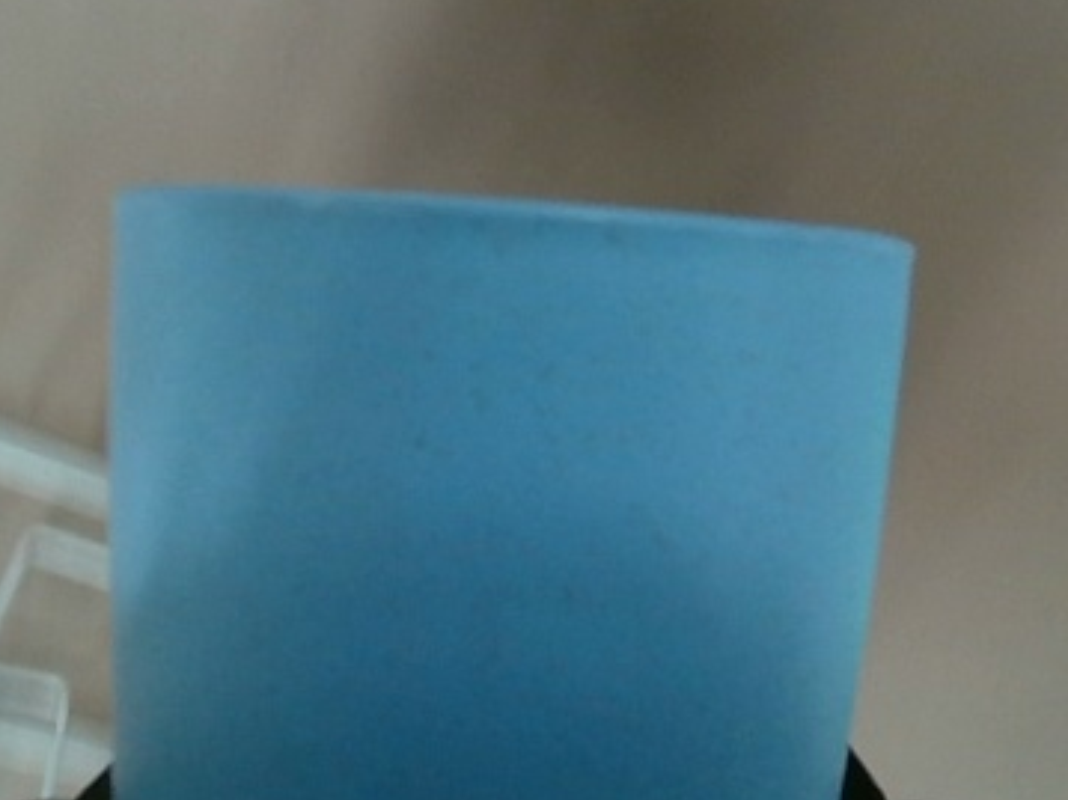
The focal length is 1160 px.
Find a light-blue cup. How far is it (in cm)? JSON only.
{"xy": [498, 489], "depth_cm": 8.6}
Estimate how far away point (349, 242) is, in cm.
8.4
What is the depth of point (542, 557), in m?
0.087
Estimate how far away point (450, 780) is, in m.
0.089
